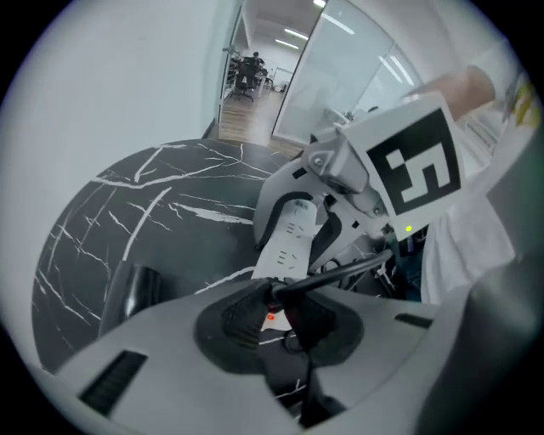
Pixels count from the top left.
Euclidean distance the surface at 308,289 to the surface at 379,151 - 91 mm
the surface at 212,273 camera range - 130 mm
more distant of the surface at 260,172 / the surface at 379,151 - The surface at 260,172
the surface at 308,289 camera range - 75 mm
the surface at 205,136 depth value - 1300 mm
